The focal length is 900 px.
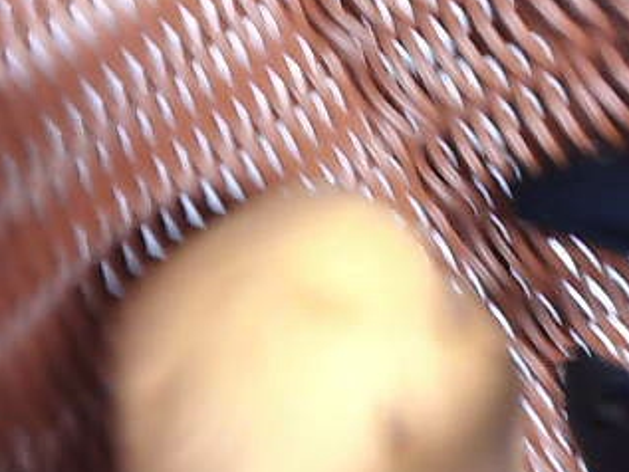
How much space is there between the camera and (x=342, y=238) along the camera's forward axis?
0.133m

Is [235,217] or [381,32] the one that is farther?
[381,32]

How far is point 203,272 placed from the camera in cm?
12.9

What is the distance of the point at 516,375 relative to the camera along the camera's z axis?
13.0 centimetres

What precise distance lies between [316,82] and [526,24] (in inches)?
1.54

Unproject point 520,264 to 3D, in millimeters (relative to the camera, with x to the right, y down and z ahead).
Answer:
(41, 6, 182)

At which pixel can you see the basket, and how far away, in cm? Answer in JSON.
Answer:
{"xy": [14, 22], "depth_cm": 15.1}

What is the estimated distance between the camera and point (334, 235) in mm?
133

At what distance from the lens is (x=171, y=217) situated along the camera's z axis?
0.502ft

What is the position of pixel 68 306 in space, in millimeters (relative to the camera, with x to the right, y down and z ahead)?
(-39, 11, 143)

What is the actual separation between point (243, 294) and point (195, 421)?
1.8cm

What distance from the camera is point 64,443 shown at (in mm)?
134

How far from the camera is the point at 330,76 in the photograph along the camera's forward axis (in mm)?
171

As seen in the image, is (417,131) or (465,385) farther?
(417,131)

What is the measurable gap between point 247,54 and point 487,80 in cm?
4.5

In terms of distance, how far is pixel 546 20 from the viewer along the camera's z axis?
0.518 ft

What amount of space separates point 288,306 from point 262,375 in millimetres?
11
